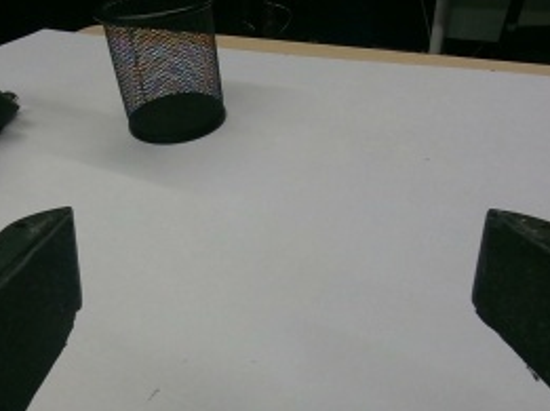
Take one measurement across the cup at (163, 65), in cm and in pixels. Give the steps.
Real size ~ 7.3 cm
Edges: (117, 71), (215, 59)
Apparent size = sqrt((215 - 117)**2 + (71 - 59)**2) = 99 px
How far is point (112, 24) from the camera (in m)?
0.31
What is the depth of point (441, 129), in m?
0.34
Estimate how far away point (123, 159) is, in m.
0.35
